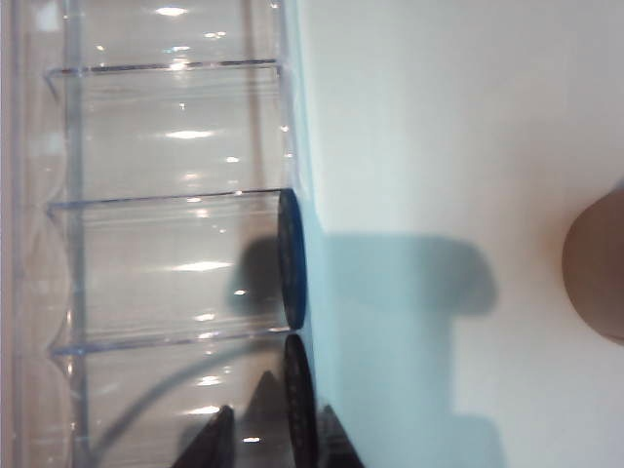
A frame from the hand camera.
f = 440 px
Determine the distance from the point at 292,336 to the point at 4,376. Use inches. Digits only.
3.4
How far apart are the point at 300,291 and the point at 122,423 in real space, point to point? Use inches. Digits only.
2.9
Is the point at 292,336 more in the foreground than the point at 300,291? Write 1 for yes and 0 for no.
0
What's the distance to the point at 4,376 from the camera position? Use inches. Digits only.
5.2
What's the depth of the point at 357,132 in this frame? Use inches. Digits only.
5.9
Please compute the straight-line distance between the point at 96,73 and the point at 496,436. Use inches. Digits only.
6.8
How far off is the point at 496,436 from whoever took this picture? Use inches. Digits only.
5.5
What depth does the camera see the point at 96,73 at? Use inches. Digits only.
5.7
